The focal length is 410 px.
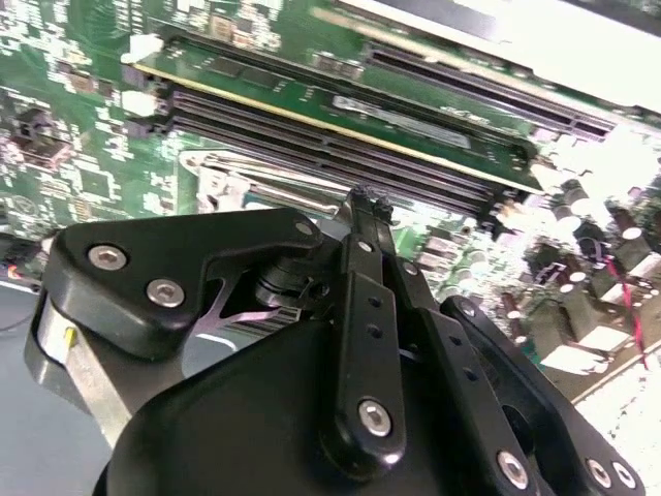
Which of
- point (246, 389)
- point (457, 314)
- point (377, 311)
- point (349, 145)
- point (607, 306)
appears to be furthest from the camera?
point (607, 306)

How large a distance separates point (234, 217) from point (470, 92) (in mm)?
90

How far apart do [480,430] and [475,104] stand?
118 millimetres

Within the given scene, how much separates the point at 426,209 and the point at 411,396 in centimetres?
11.3

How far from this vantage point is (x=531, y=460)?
3.42 inches

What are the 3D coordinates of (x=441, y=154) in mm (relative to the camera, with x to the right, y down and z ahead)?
(36, -29, 130)

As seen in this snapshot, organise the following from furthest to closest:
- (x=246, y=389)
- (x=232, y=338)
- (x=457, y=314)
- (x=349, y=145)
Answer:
(x=232, y=338)
(x=349, y=145)
(x=457, y=314)
(x=246, y=389)

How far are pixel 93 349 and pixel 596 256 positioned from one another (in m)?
0.179

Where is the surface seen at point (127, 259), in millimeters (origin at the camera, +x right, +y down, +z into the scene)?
(-37, 3, 75)

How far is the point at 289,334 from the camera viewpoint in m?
0.081

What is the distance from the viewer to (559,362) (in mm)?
195

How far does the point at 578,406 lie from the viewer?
201mm

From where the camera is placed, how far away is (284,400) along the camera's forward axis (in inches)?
2.64

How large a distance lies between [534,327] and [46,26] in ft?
0.824

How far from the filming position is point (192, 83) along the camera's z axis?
0.120 m

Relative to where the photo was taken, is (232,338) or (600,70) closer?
(600,70)

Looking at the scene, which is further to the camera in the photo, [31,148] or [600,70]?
[31,148]

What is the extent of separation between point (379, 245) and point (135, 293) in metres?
0.077

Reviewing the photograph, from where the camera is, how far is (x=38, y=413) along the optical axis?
0.200 m

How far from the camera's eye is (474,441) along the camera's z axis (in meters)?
0.066

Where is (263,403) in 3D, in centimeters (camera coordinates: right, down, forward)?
(-1.0, 2.5, 6.5)

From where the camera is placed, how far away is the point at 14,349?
218 mm

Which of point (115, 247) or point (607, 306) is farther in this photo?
point (607, 306)
